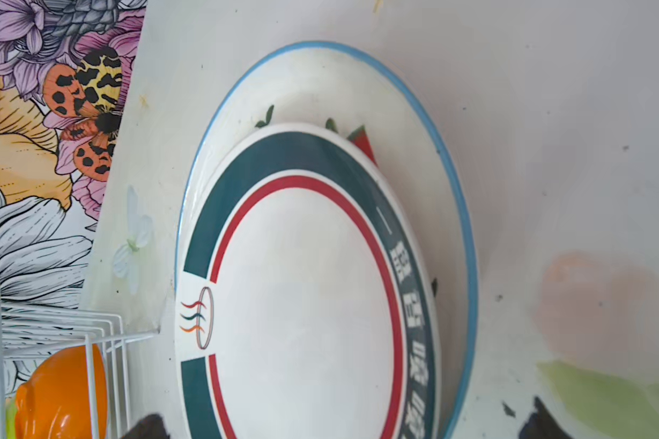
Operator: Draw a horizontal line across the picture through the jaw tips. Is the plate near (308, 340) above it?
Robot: yes
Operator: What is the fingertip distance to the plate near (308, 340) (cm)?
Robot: 7.8
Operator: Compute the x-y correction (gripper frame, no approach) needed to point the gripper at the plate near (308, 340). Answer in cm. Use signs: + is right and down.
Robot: [-1.5, 3.4]
